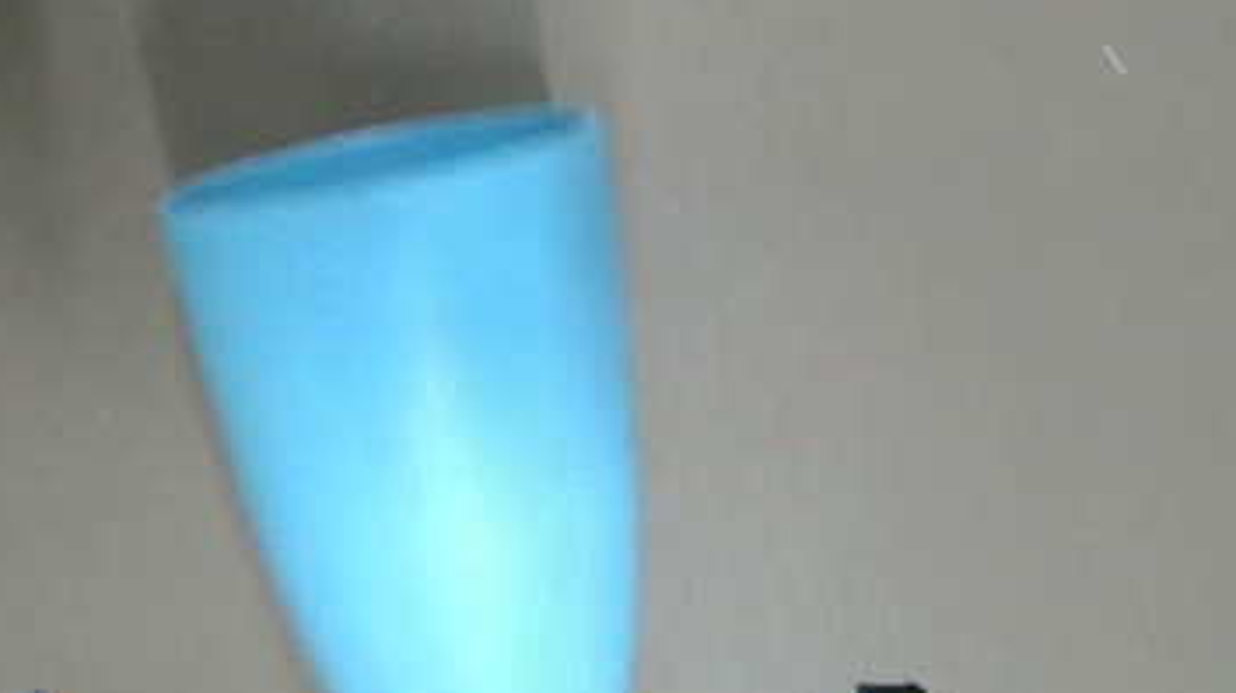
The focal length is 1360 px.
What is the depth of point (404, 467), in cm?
20.7
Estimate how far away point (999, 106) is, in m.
0.272
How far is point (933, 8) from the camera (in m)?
0.269
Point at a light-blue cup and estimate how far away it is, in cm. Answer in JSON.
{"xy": [404, 292], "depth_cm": 19.9}
